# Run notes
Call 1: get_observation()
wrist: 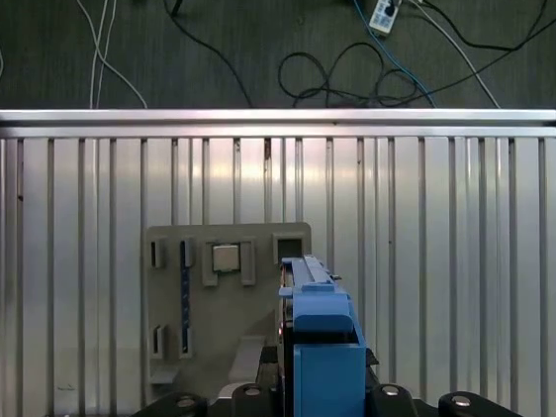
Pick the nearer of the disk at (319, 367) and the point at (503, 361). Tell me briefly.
Pretty sure it's the disk at (319, 367).
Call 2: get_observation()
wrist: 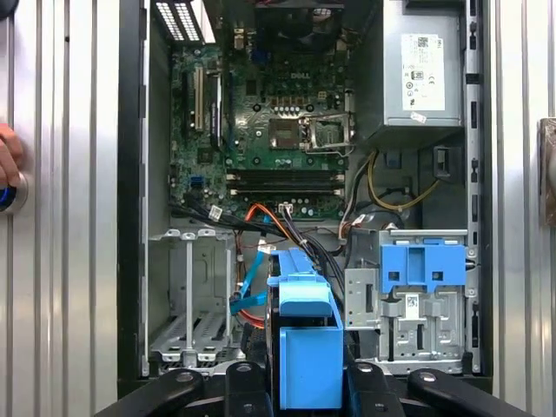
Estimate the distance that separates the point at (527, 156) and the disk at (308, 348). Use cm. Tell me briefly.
Somewhere around 55.3 centimeters.
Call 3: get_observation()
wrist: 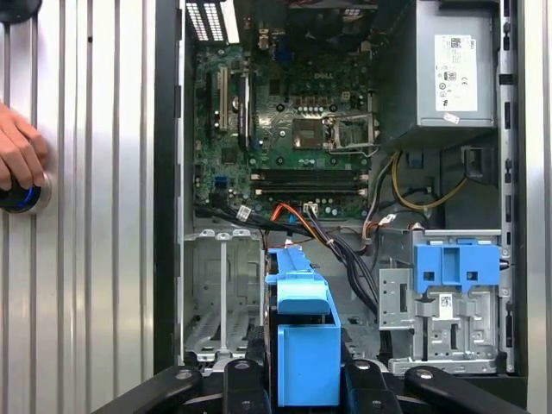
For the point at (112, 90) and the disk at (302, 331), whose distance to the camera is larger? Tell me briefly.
It's the point at (112, 90).
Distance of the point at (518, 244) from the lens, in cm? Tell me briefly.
It's about 32.9 centimeters away.
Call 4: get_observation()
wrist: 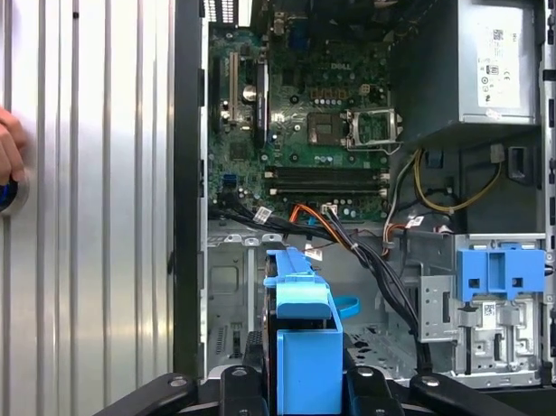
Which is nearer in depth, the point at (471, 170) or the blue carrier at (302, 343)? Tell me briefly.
The blue carrier at (302, 343), by the look of it.
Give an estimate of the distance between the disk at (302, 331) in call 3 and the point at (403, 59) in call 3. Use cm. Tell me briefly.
36.2 centimeters
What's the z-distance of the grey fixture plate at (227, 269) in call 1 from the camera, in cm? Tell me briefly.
Depth: 48.9 centimeters.
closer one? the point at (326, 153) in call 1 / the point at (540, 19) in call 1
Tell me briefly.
That would be the point at (326, 153) in call 1.
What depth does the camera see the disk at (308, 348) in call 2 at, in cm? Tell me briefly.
I'd say 11.3 centimeters.
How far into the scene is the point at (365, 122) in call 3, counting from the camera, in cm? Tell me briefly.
The camera is 47.8 centimeters from the point at (365, 122) in call 3.
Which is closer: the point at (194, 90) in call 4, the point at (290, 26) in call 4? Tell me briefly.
The nearer one is the point at (194, 90) in call 4.
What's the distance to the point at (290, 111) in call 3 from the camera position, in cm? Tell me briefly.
That's 48.1 centimeters.
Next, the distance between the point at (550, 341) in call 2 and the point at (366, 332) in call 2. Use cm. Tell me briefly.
Close to 35.8 centimeters.
